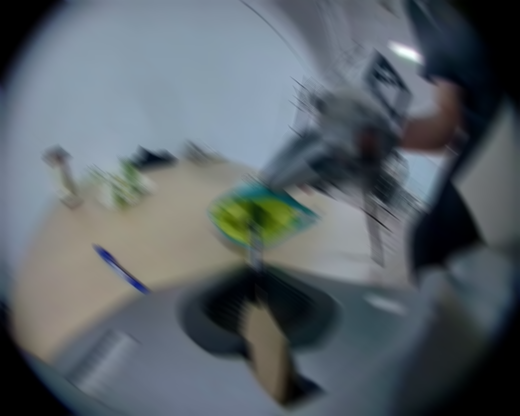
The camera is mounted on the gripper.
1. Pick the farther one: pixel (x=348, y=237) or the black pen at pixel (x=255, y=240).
pixel (x=348, y=237)
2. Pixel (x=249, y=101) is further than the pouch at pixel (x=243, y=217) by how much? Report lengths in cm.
roughly 72.0 centimetres
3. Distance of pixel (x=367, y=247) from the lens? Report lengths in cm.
roughly 23.4 centimetres
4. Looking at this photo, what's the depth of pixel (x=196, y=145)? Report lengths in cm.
roughly 64.3 centimetres
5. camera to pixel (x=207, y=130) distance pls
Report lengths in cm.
roughly 74.4 centimetres
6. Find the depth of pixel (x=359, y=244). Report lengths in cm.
roughly 24.2 centimetres
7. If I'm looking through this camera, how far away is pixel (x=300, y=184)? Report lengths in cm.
roughly 12.5 centimetres
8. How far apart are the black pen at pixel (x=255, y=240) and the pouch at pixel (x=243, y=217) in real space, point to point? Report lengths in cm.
roughly 3.4 centimetres
